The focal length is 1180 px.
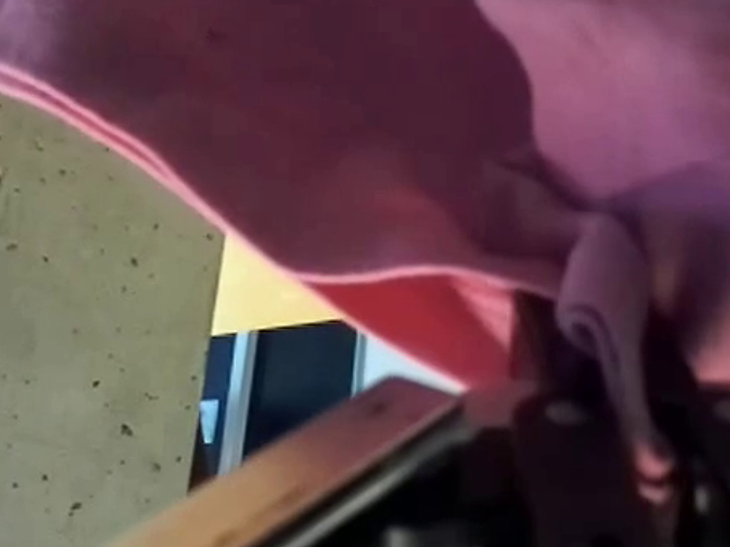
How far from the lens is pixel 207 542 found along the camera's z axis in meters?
0.106

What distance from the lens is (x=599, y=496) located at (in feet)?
0.352

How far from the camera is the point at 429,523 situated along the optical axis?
0.399 feet

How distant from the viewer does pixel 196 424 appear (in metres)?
0.964

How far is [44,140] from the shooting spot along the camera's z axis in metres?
0.884

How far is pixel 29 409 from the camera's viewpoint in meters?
0.856

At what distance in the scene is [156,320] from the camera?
943mm
